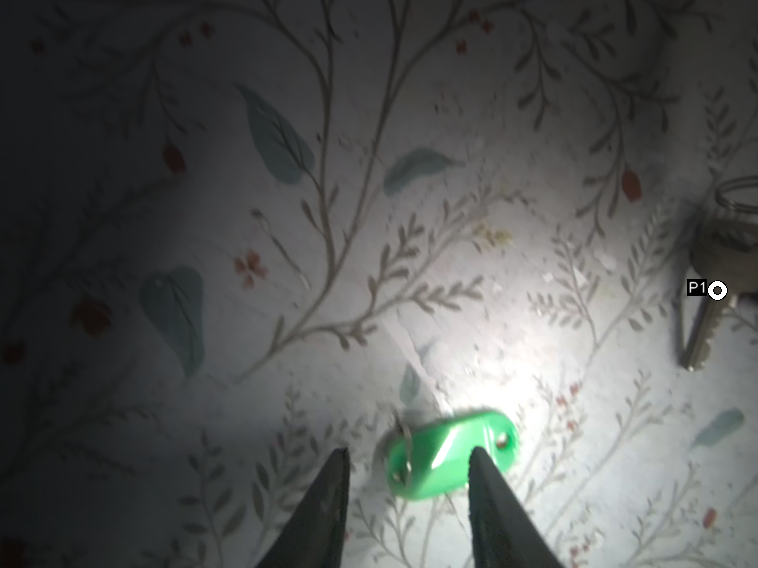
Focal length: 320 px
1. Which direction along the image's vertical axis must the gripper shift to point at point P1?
up
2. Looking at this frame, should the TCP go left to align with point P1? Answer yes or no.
no
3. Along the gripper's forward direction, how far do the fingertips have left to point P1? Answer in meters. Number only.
0.038
